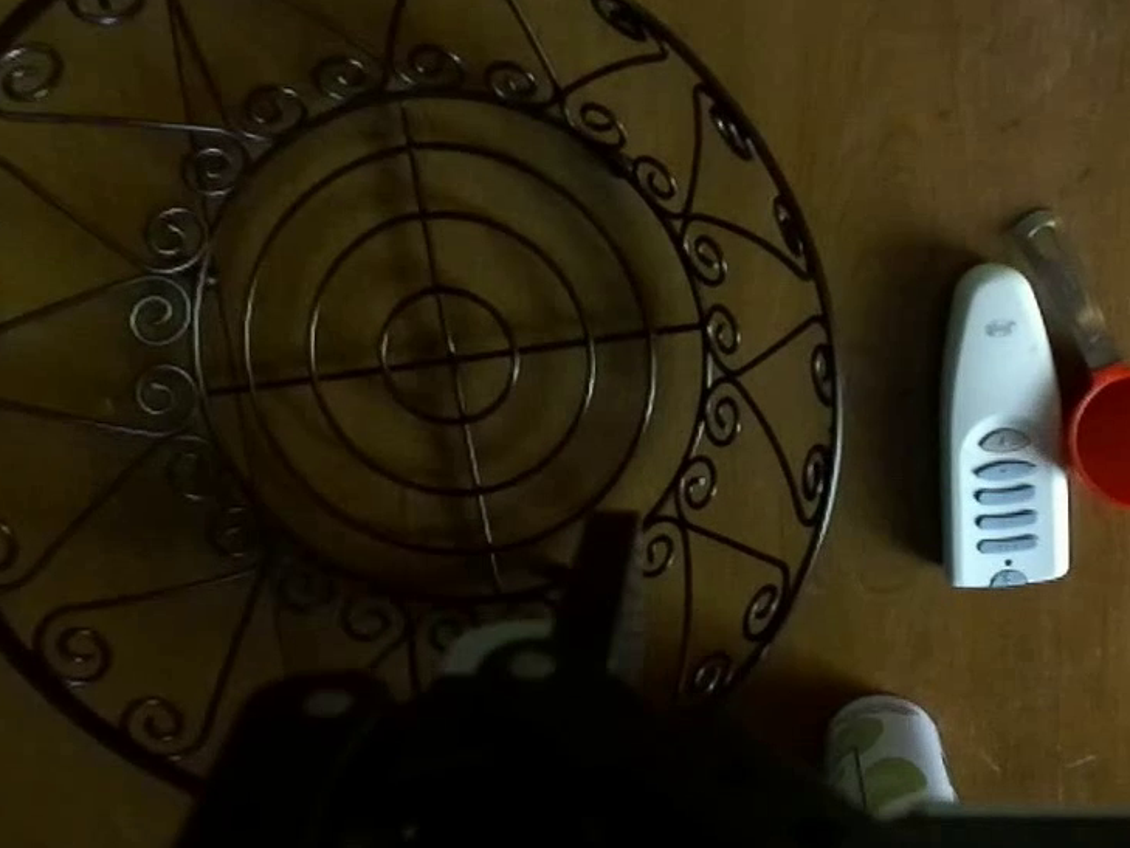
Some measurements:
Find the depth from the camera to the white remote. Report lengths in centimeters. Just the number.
45.2
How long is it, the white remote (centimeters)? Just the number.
13.0
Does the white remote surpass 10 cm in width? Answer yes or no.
No
